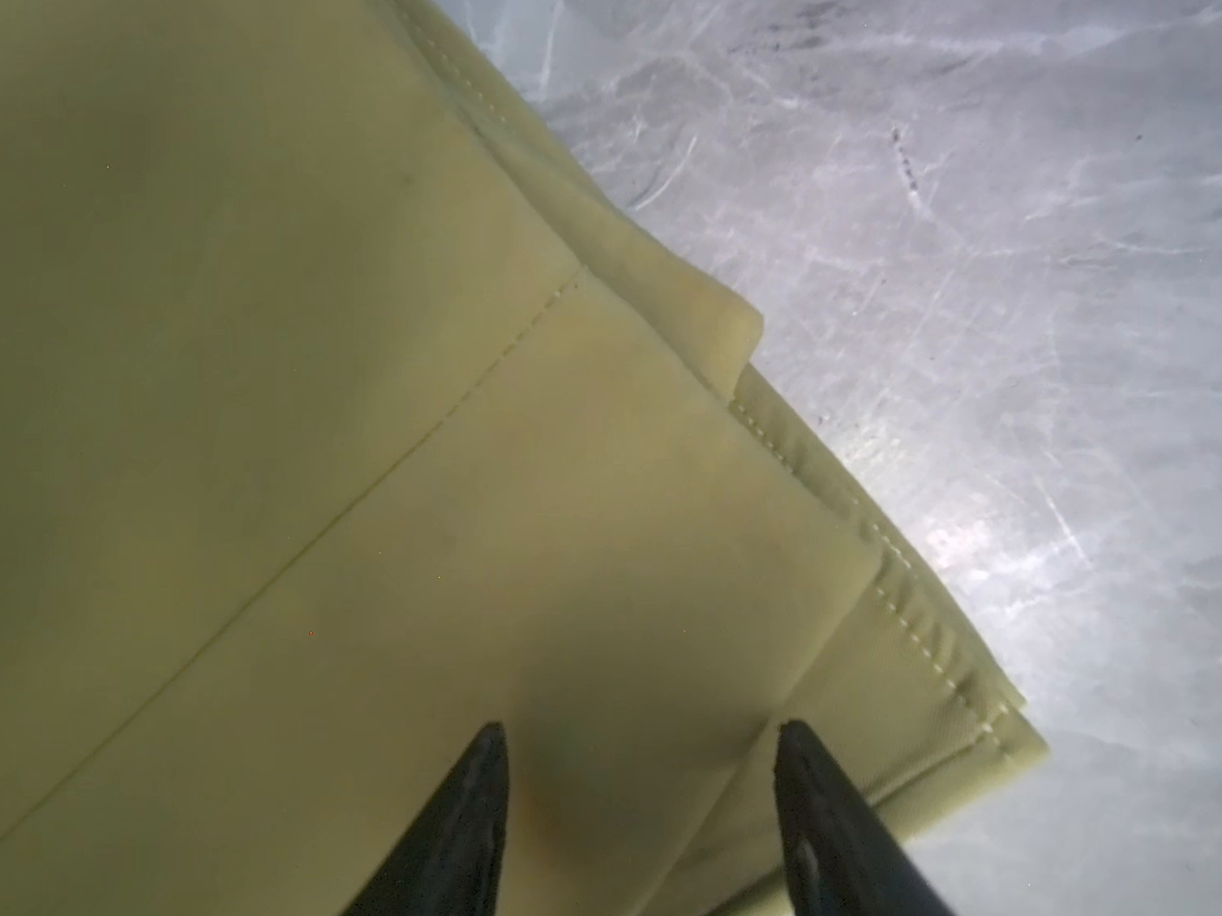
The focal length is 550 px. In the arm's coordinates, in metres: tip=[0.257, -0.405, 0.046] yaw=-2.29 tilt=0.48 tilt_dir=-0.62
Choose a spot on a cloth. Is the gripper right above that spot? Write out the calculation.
Cloth: at (353, 467)
Spot straight below the gripper: (643, 728)
Offset right in the picture ≈ -0.057 m
Offset up in the picture ≈ 0.046 m
Picture right, in the arm's axes = (cos(yaw), sin(yaw)) = (cos(-2.29), sin(-2.29)) = (-0.659, -0.752)
Picture up, in the arm's axes = (-sin(yaw), cos(yaw)) = (0.752, -0.659)
Move = offset right × picture right + offset up × picture up = -0.057 × (-0.659, -0.752) + 0.046 × (0.752, -0.659) = (0.072, 0.013) m
Target = tip + move = (0.257, -0.405) + (0.072, 0.013) = (0.329, -0.392) m
Length of the move = √(0.072² + 0.013²) = 0.073 m
Lined up (within 0.02 m)? 0.073 ≥ 0.02, so no
